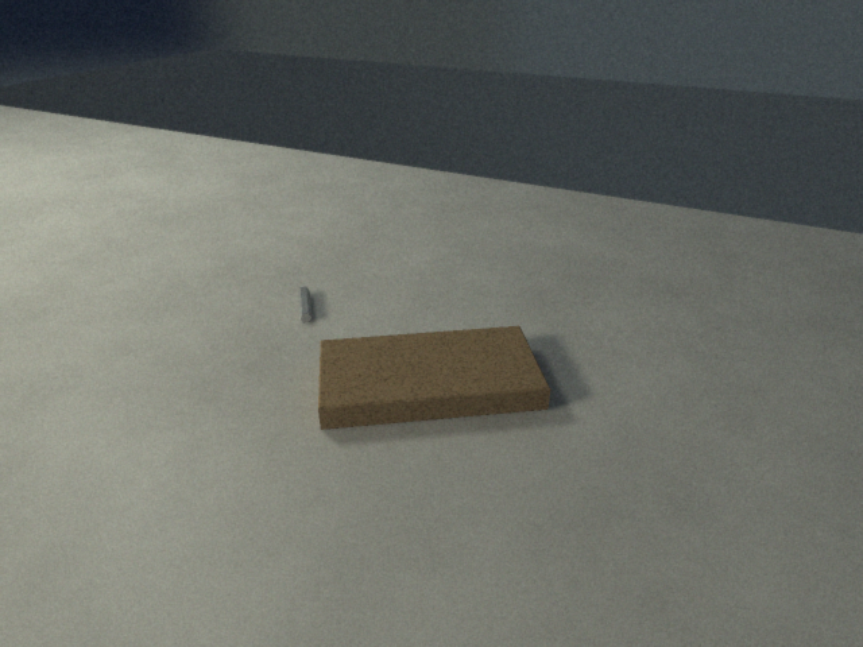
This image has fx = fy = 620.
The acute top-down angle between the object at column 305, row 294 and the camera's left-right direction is 78 deg.
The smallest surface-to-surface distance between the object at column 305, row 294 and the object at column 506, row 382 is 40 millimetres.
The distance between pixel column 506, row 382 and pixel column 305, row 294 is 145 millimetres.
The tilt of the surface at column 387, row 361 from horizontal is 0 deg.
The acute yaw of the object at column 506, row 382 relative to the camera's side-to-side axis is 8 deg.
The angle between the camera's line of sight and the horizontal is 31 deg.
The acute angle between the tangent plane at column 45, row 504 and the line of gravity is 90 deg.
